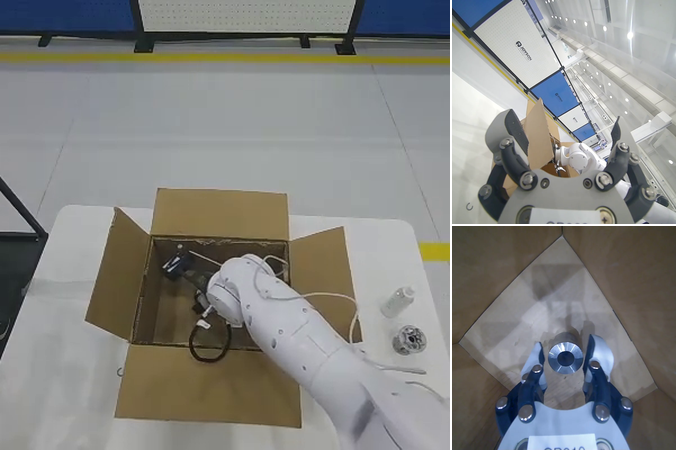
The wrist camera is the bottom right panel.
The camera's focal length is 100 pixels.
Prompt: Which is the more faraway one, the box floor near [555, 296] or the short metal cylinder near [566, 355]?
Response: The box floor sits farther back.

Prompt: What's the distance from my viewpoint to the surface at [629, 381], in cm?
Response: I'd say 17.5 cm.

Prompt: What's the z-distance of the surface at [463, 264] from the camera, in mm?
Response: 68 mm.

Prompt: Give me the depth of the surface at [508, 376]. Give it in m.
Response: It's about 0.178 m away.

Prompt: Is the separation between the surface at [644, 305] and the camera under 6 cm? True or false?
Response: False

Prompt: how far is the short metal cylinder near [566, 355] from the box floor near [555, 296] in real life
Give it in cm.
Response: I'd say 8.2 cm.

